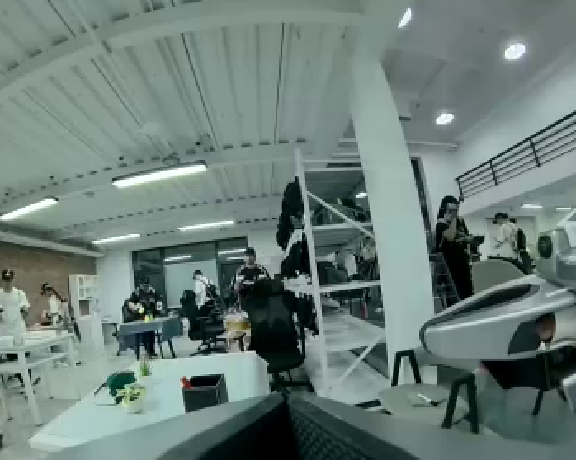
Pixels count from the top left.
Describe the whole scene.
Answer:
Several people are standing around a bright, high-ceilinged room with white tables, dark chairs and a tall white shelving rack. A white table in the foreground holds small green plants and a dark box, and part of a silver-grey machine juts in from the right. Long strip lights hang from the ceiling, and a railing runs along an upper level at the right.
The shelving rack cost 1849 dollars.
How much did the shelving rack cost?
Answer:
1849 dollars
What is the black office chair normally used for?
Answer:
Sitting on
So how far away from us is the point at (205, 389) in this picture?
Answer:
The camera sees the point at (205, 389) at a depth of 0.45 m.
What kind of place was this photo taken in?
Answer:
A large indoor workshop or office
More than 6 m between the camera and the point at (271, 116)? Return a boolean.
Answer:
false
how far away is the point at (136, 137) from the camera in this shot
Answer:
Seen from the camera, the point at (136, 137) lies at a depth of 2.52 m.
